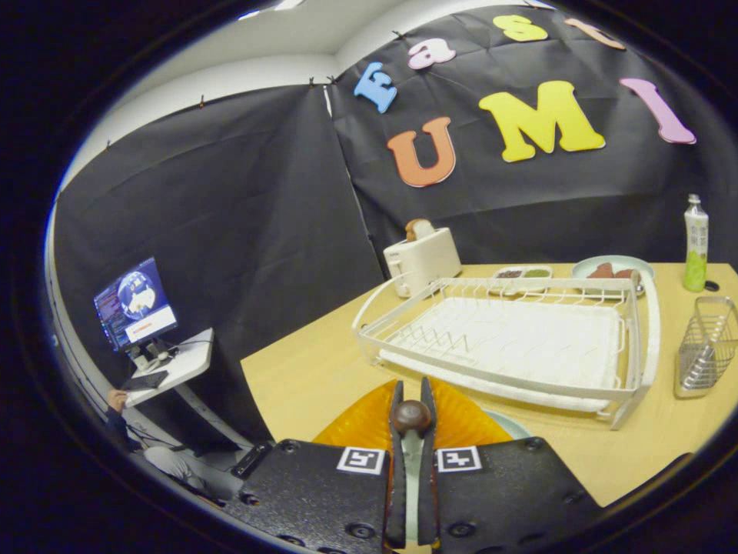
### What distance separates the table near (300, 368) from the camera?
(A) 177.2 cm
(B) 44.9 cm
(C) 352.1 cm
(D) 89.1 cm
(B)

### What distance separates the surface at (311, 405) from the camera?
(A) 32.1 cm
(B) 50.6 cm
(C) 79.6 cm
(D) 125.1 cm
(A)

### What distance separates the surface at (327, 198) from the camera?
(A) 109.1 cm
(B) 71.6 cm
(A)

### What distance separates the surface at (458, 260) from the camera?
(A) 149.6 cm
(B) 69.8 cm
(C) 102.2 cm
(D) 47.7 cm
(B)

### What distance separates the surface at (274, 310) from the camera?
(A) 27.3 cm
(B) 41.9 cm
(C) 64.2 cm
(D) 98.5 cm
(D)

### What distance separates the surface at (587, 182) from the camera?
(A) 21.9 cm
(B) 44.4 cm
(B)

### Please verify whether the lens is less than 30 cm from the surface at (546, 223).
(A) No
(B) Yes
(A)

